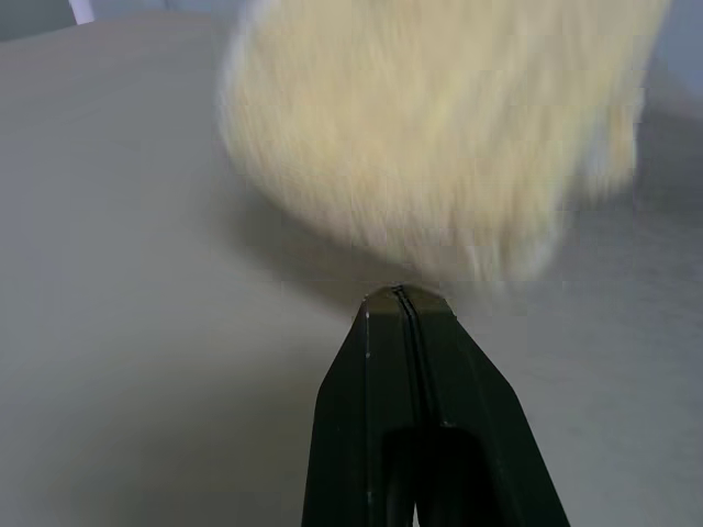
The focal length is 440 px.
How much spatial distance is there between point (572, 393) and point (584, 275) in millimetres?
69

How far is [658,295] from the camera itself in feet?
0.60

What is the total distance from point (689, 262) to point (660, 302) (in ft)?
0.12

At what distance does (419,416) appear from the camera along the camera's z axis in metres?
0.06

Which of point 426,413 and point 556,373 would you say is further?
point 556,373

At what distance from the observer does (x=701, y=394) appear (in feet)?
0.47

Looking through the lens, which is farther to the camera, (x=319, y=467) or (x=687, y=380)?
(x=687, y=380)

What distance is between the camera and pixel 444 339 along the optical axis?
0.235ft

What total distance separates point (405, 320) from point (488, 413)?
22mm

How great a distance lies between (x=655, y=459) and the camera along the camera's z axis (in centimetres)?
12.6

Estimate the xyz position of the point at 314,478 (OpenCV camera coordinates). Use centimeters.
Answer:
(-0.5, 2.8, 5.6)

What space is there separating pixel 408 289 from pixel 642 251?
173 mm

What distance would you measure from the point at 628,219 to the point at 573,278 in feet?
0.22

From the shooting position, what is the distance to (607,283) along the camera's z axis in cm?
18.8

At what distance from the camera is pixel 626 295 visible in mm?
182

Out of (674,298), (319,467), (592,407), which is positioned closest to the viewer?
(319,467)

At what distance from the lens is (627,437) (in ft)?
0.43

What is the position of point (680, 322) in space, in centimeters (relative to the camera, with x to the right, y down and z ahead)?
(13.2, 2.3, 17.1)

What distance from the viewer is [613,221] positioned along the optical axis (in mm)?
225

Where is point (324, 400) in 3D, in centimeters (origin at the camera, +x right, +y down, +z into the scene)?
(-0.4, 2.1, 6.6)

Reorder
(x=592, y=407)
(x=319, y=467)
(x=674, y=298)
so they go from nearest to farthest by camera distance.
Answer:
(x=319, y=467)
(x=592, y=407)
(x=674, y=298)

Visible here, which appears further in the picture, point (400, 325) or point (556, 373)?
point (556, 373)
